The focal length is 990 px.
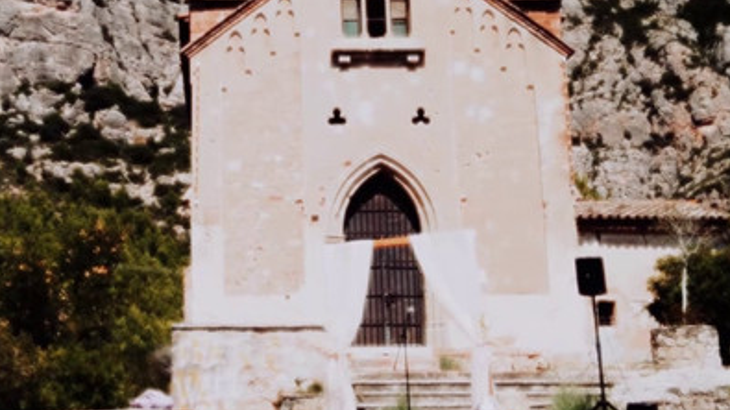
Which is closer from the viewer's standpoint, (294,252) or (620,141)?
(294,252)

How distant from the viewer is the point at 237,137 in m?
17.9

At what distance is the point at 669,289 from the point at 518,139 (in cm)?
925

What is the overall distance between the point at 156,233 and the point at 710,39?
150 feet

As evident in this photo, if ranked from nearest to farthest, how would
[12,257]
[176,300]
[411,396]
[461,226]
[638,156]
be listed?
[411,396] < [461,226] < [12,257] < [176,300] < [638,156]

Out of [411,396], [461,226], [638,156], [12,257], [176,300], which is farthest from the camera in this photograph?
[638,156]

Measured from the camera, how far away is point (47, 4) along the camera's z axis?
6583cm

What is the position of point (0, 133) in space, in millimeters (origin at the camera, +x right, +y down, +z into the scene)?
(-22437, -4319, 58885)

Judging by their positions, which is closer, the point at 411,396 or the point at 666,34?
the point at 411,396

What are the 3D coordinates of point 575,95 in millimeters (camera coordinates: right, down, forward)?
(13616, -7292, 66877)

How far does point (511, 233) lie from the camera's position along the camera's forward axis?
59.8 ft

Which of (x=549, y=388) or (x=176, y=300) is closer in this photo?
(x=549, y=388)

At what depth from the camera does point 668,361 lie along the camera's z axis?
60.9 ft

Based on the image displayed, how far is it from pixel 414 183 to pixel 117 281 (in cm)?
1159

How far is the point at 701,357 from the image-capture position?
18.4 metres

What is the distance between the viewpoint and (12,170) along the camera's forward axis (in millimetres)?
53861

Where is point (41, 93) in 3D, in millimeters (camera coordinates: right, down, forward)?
(-21406, -7350, 63390)

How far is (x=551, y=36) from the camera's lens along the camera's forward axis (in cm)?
1908

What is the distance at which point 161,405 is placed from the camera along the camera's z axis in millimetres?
14885

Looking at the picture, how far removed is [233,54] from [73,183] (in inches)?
1533

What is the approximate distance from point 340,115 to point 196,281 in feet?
13.2

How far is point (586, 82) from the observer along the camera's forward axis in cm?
6813

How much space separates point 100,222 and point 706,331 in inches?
581
